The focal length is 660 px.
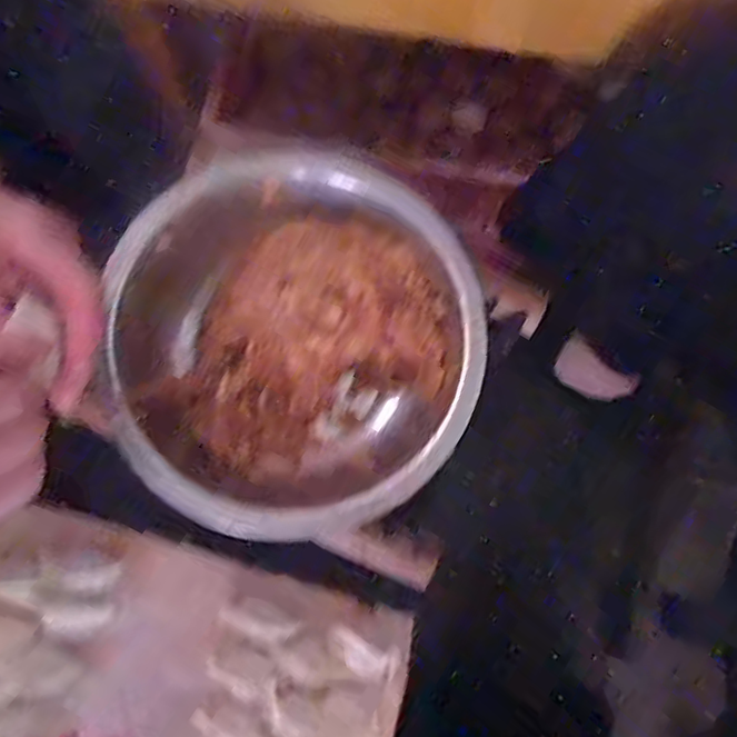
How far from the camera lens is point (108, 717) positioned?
526 millimetres

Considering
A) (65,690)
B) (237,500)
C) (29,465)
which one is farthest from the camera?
(65,690)

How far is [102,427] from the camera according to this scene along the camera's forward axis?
439 millimetres

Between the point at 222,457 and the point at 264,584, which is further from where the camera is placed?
the point at 264,584

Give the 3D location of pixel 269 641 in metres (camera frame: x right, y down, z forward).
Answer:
(-0.073, 0.201, 0.505)

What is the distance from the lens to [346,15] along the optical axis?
517 millimetres

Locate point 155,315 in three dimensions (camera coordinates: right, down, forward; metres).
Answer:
(-0.154, -0.039, 0.476)

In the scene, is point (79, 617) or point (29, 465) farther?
point (79, 617)

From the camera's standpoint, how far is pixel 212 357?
49.2 cm

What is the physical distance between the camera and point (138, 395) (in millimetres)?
459

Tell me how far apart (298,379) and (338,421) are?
0.164 feet

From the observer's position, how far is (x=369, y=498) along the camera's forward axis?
1.510ft

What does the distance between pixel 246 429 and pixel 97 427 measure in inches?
3.98

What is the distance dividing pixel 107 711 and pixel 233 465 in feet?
0.74

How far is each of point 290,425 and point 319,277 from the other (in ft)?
0.37

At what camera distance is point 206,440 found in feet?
1.55

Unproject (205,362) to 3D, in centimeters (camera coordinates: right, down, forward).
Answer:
(-12.0, -0.5, 48.9)

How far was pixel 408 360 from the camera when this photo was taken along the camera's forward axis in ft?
1.67

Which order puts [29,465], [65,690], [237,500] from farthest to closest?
[65,690] > [237,500] > [29,465]

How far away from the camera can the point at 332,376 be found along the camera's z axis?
530 millimetres

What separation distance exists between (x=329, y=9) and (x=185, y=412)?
33.6 centimetres

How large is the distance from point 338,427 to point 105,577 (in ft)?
0.69

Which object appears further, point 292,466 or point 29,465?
point 292,466
